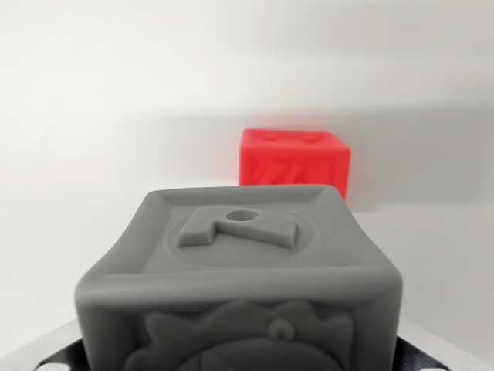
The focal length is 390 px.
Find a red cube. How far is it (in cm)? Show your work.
Position in the image: (275, 156)
Opposite edges: (240, 152), (348, 166)
Apparent size = sqrt((348 - 240)**2 + (166 - 152)**2) = 109 px
Physical size ~ 5.3 cm
Depth = focal length * physical size / apparent size = 390 * 5.3 / 109 = 19.0 cm
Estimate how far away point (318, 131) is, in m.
0.236
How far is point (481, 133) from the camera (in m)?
0.236
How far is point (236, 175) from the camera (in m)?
0.244
